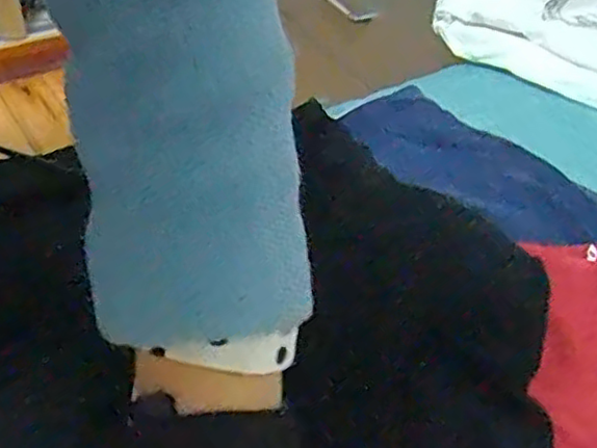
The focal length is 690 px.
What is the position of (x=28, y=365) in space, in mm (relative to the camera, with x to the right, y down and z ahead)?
(-181, 95, 479)

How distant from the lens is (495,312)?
31.7 centimetres

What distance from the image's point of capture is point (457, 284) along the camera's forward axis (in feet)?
1.073

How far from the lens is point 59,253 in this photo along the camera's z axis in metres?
0.495

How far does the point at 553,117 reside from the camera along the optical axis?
65.7cm

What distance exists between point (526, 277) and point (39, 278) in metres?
0.332

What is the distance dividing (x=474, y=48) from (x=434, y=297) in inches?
17.43

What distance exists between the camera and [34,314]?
48.6cm

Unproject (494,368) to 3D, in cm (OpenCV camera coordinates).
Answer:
(8.5, 6.2, 29.6)

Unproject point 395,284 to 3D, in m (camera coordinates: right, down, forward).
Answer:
(0.046, 0.028, 0.322)

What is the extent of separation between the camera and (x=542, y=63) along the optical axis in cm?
66.0

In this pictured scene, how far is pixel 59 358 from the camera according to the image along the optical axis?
0.481 metres

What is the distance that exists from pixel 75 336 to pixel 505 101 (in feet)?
1.492

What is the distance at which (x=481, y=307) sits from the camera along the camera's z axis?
0.318 m

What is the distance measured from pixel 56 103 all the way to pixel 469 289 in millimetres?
1235

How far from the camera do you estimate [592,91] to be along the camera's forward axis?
0.625 meters

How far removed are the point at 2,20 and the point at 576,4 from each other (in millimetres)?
1046

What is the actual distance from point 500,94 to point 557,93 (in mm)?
56
